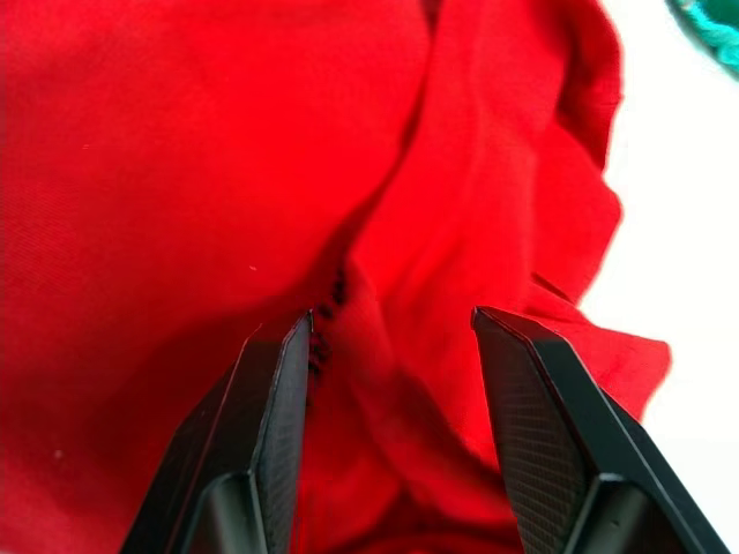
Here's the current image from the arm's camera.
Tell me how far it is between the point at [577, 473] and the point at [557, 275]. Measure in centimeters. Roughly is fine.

around 9 cm

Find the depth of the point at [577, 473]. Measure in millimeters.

around 60 mm

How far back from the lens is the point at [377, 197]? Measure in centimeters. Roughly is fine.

around 12 cm

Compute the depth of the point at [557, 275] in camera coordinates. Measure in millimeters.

around 142 mm

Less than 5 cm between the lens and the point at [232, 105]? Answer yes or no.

no

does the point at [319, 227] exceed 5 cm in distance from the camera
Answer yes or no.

yes

